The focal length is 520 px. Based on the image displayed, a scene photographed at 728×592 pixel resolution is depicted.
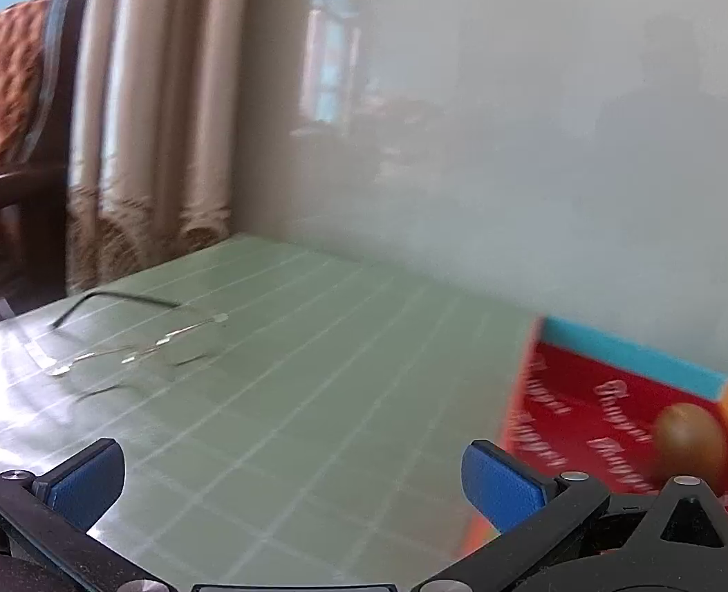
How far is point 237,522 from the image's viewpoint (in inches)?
8.03

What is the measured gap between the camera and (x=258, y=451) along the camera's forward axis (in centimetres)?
25.2

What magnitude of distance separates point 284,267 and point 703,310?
18.37 inches

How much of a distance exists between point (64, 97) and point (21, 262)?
0.243 metres

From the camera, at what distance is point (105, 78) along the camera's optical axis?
52.1 centimetres

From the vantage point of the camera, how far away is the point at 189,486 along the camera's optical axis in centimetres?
21.8

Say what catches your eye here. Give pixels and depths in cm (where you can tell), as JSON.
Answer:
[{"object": "table", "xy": [296, 340], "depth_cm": 38.0}, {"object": "kiwi", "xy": [691, 442]}, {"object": "tray", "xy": [593, 416], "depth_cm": 34.3}]

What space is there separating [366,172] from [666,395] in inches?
16.26

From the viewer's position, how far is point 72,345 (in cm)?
30.6

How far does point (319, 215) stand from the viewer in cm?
64.2

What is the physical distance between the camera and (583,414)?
34.5 centimetres

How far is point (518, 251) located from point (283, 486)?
413 millimetres

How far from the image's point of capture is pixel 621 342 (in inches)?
13.52

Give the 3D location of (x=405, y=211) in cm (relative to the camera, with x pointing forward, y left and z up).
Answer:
(60.0, -4.9, 9.8)

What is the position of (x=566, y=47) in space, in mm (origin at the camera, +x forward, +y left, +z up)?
(482, -225, 266)

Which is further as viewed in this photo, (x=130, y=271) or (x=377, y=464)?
(x=130, y=271)

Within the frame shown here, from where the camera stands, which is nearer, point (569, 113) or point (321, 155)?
point (569, 113)

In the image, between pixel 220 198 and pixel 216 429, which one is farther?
pixel 220 198
